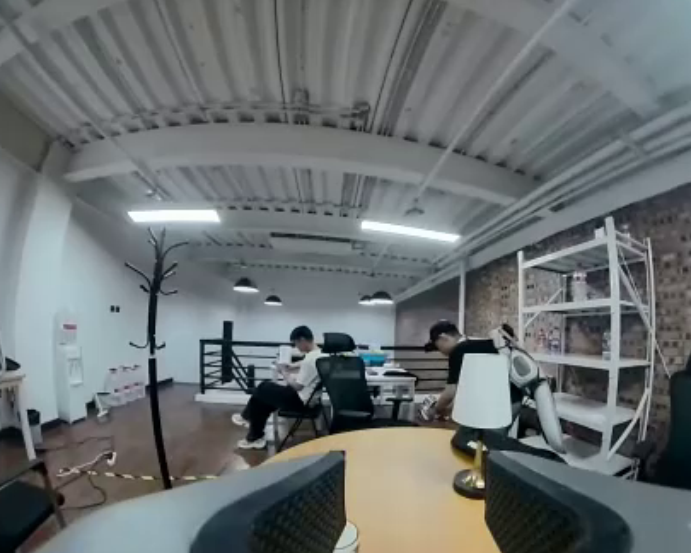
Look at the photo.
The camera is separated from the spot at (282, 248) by 4.56 m.
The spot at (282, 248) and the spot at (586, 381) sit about 4.61 m from each other.
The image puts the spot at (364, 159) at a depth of 2.20 m.
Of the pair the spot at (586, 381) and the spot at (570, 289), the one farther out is the spot at (570, 289).
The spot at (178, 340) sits 4.67 m from the camera.
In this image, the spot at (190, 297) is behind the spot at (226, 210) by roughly 1.01 m.
